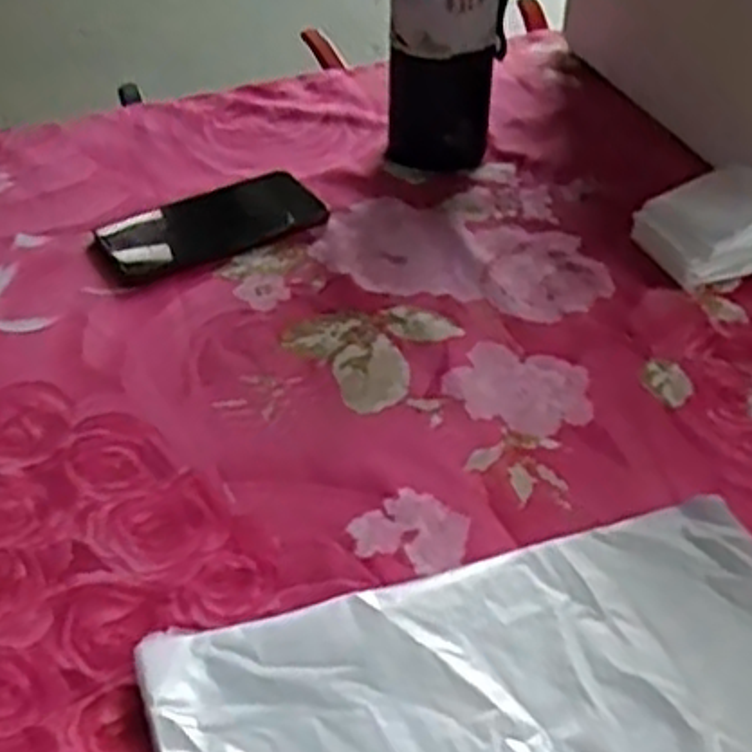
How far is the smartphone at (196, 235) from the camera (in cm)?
78.6
